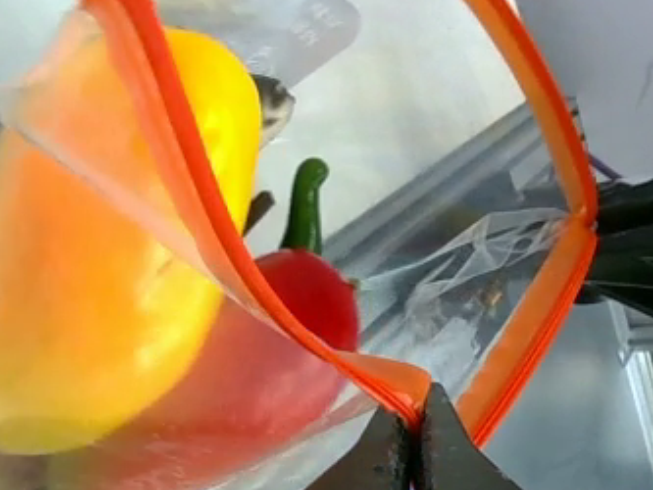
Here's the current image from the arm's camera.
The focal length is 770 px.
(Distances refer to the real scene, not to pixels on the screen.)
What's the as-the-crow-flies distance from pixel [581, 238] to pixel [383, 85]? approximately 363 millimetres
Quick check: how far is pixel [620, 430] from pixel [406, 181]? approximately 458 millimetres
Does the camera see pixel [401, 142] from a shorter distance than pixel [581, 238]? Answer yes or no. no
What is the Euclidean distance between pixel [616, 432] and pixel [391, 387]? approximately 796 millimetres
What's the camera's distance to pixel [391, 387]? approximately 130 millimetres
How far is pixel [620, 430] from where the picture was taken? approximately 844 millimetres
